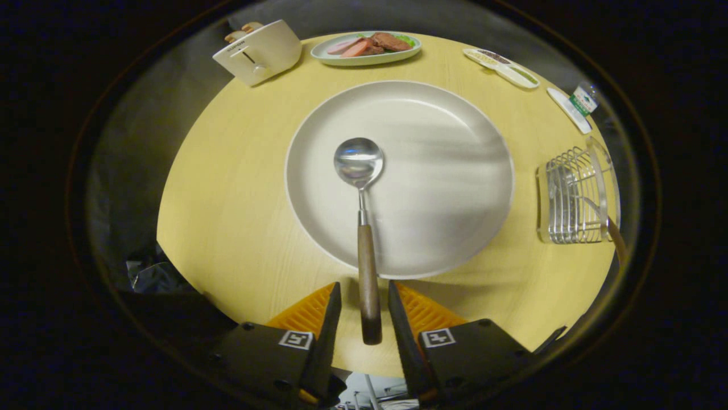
**Question:** In terms of distance from the camera, does the spot at pixel x=324, y=85 exceed the spot at pixel x=514, y=249?
**Answer:** Yep

**Question:** Say whether the spot at pixel x=361, y=217 is located less than 20 cm from the camera that shot this.
**Answer:** Yep

**Question:** Please determine how far apart the spot at pixel x=514, y=249 and the spot at pixel x=317, y=269 are. I need it in cm. Tell me briefly.
**Answer:** My estimate is 20.2 cm.

**Question:** Guess how far the spot at pixel x=317, y=269 is from the lens. I need it in cm. Tell me briefly.
**Answer:** 16.8 cm.

**Question:** the depth at the spot at pixel x=453, y=302? I need it in cm. Tell me briefly.
**Answer:** It's 14.5 cm away.

**Question:** distance from camera to the spot at pixel x=362, y=255? I need it in cm. Tell me briefly.
**Answer:** The camera is 13.1 cm from the spot at pixel x=362, y=255.

**Question:** Say the depth of the spot at pixel x=306, y=113. I need it in cm. Tell me briefly.
**Answer:** Close to 20.7 cm.

